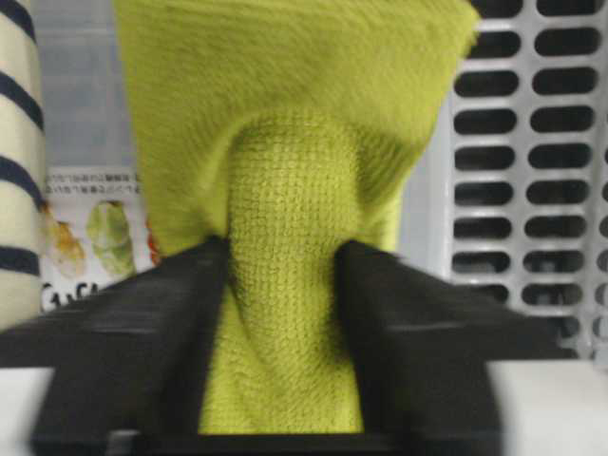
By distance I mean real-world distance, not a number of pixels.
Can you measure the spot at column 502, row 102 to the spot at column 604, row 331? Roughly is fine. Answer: About 0.08 metres.
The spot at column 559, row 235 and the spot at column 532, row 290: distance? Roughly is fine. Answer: About 0.02 metres.
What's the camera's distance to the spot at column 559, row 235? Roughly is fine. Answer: About 0.19 metres.
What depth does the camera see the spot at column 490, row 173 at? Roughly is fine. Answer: About 0.18 metres.
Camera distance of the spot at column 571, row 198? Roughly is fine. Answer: About 0.19 metres.
